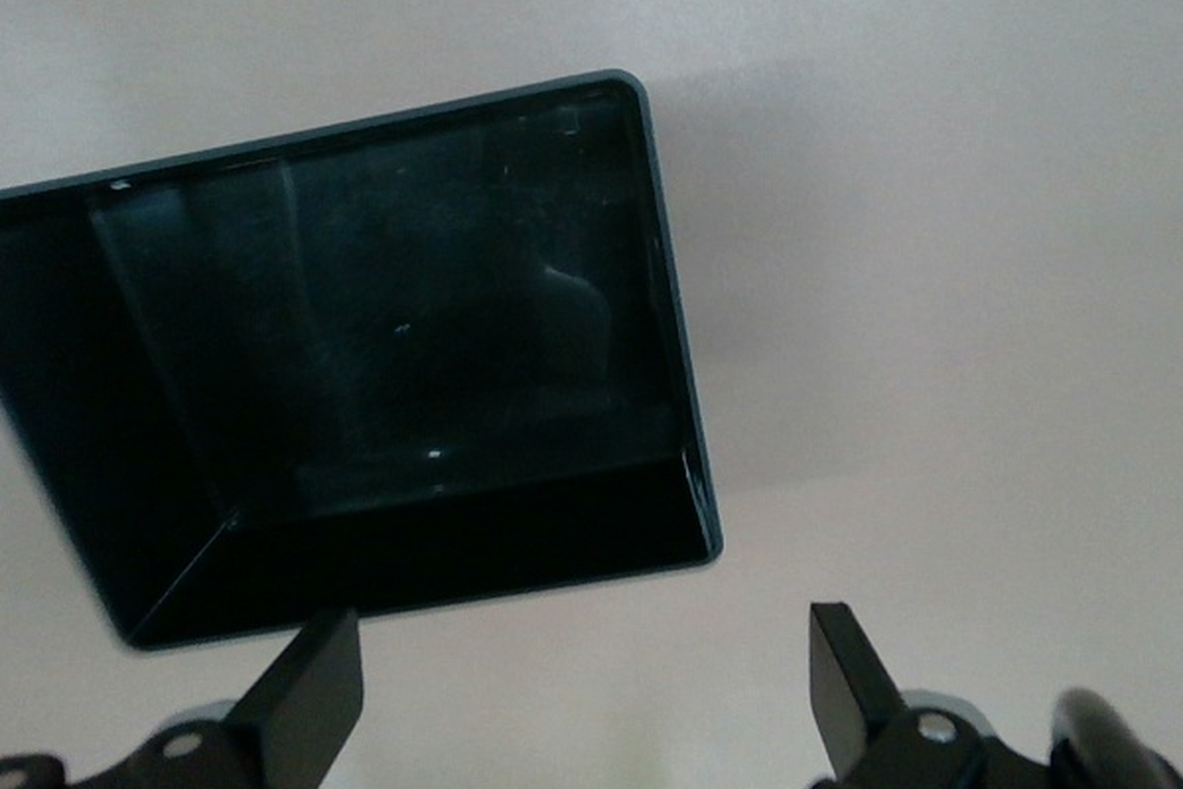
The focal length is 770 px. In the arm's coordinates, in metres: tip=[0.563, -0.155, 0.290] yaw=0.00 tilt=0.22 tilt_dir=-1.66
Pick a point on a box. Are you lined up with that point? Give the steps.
Box: pixel (395, 553)
Going straight down, the gripper lands at: (621, 278)
Offset right in the picture ≈ -0.128 m
Offset up in the picture ≈ -0.143 m
Picture right, in the arm's axes = (cos(yaw), sin(yaw)) = (cos(0.00), sin(0.00)) = (1.000, 0.000)
Picture up, in the arm's axes = (-sin(yaw), cos(yaw)) = (0.000, 1.000)
Move = offset right × picture right + offset up × picture up = -0.128 × (1.000, 0.000) + (-0.143) × (0.000, 1.000) = (-0.128, -0.143) m
New position = tip + move = (0.563, -0.155) + (-0.128, -0.143) = (0.435, -0.298) m
Length of the move = √((-0.128)² + (-0.143)²) = 0.192 m
Lined up (within 0.02 m)? 0.192 ≥ 0.02, so no
